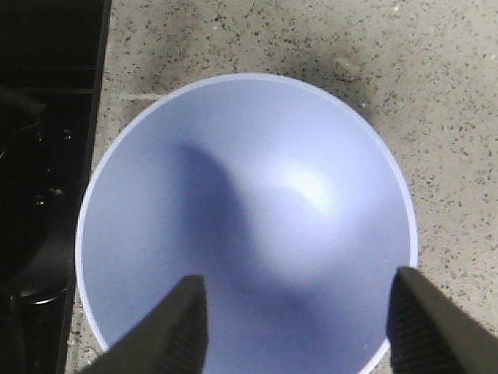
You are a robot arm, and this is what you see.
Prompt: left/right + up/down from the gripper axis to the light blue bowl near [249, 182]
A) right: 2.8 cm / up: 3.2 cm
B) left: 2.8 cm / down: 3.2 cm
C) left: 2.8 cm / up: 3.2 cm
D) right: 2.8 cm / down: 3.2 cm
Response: B

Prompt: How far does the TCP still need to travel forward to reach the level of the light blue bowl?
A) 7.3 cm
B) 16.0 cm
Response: B

